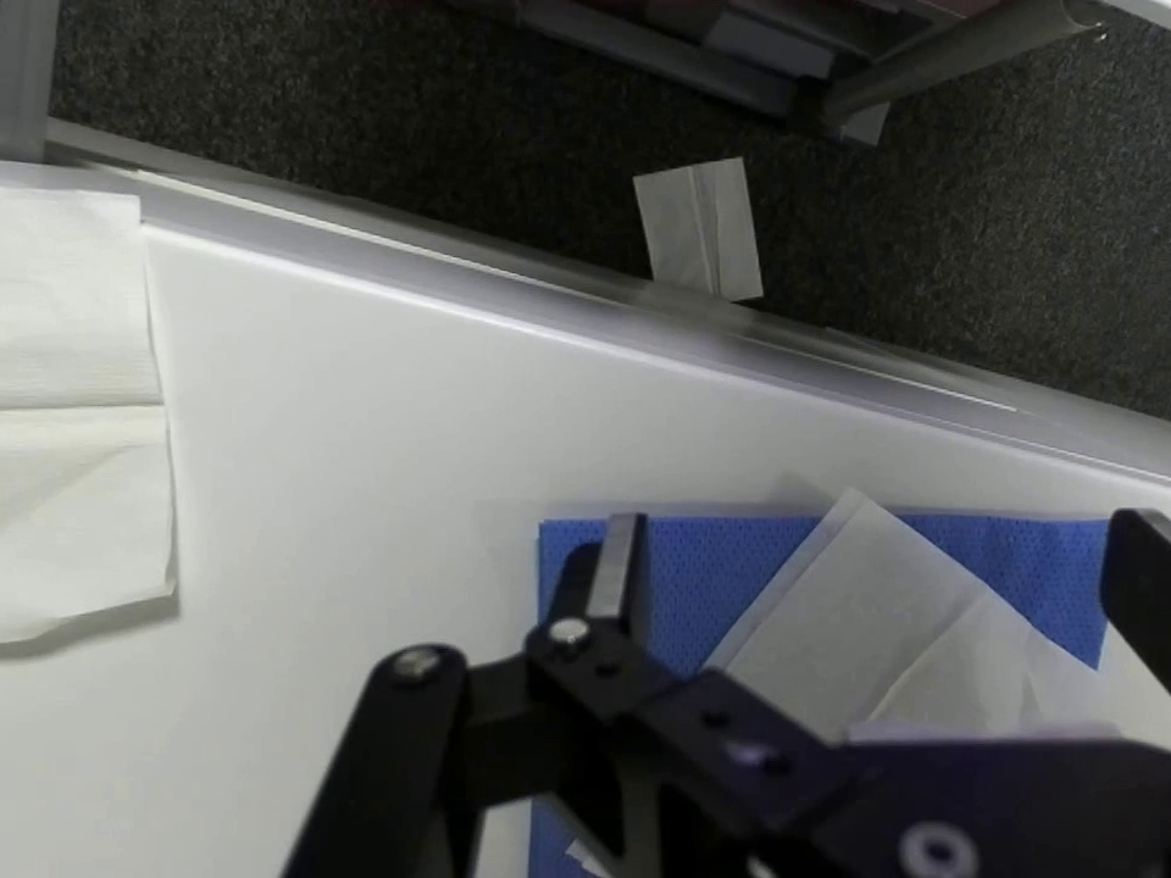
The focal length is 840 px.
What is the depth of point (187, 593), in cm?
30.9
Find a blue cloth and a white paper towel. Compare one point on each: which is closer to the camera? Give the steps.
Blue cloth: pixel (716, 556), depth ≈ 33.0 cm
White paper towel: pixel (55, 467), depth ≈ 29.0 cm
Depths: 29.0 < 33.0
Closer to the camera: white paper towel
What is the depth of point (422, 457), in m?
0.309
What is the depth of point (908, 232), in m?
1.245
